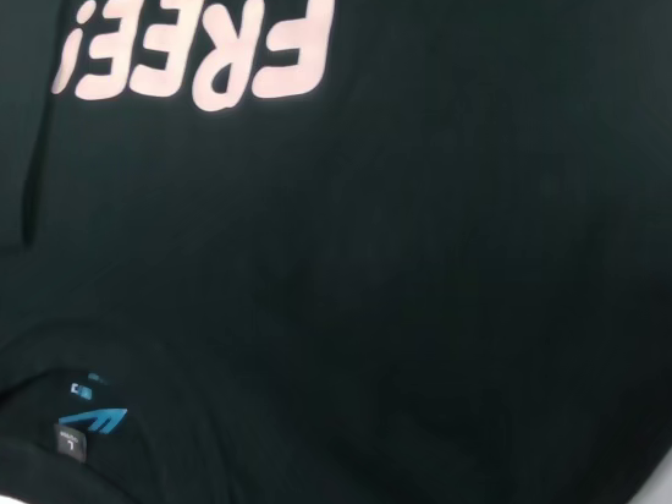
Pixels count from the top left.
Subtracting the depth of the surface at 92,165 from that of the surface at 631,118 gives -0.13 m.
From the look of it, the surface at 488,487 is 0.21 m from the camera.
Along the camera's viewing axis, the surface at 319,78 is 0.28 m out.
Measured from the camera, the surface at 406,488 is 0.23 m away.
